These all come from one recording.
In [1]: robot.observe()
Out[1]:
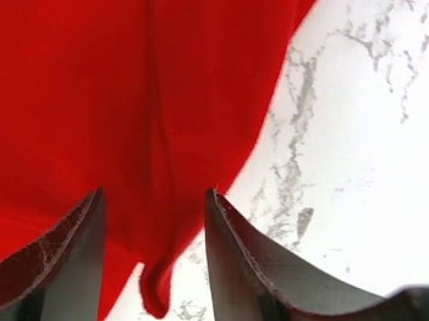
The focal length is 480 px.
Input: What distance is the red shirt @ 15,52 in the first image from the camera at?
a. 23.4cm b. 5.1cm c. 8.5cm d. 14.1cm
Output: d.
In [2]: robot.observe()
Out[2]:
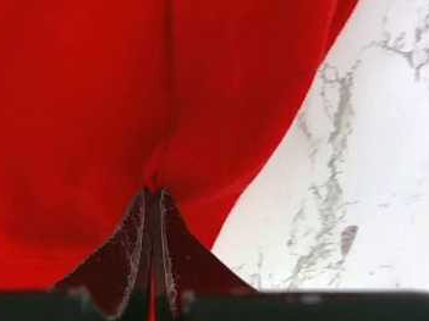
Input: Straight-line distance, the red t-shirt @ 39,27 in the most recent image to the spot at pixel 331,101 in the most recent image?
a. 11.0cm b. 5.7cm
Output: a.
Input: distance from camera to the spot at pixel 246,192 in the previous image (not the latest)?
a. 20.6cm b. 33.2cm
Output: a.
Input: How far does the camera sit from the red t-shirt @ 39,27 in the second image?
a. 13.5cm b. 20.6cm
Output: a.
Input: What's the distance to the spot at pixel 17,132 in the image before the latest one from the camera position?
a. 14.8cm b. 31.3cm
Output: a.
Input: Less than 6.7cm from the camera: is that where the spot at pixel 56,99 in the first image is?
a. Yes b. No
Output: b.
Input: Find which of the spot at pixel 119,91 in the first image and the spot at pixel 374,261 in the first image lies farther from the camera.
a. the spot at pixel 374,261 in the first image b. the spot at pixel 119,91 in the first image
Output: a.
